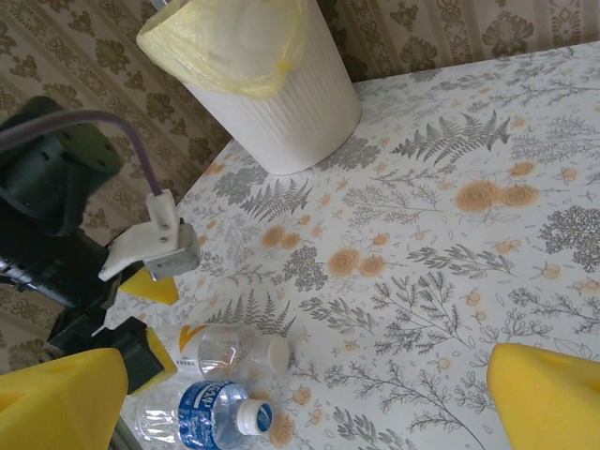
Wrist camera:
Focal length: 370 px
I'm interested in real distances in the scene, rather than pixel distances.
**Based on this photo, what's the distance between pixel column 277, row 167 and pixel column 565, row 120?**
About 41.5 centimetres, straight-line.

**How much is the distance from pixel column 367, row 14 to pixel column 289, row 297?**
My estimate is 49.7 centimetres.

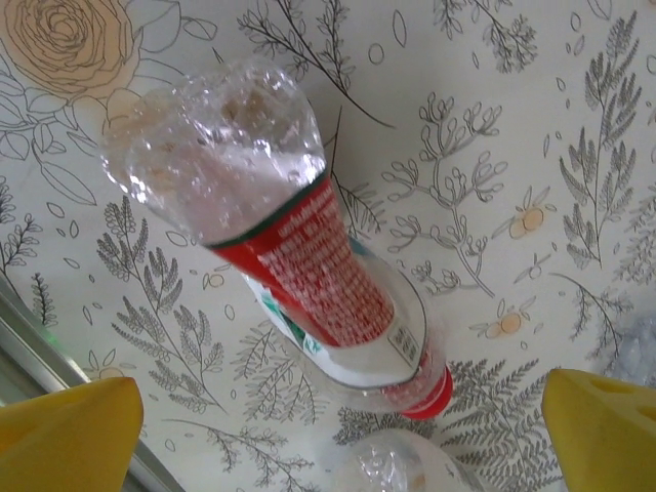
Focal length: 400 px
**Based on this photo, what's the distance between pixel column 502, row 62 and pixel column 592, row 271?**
About 11.9 centimetres, straight-line.

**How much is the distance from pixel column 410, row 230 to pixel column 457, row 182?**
My estimate is 2.8 centimetres.

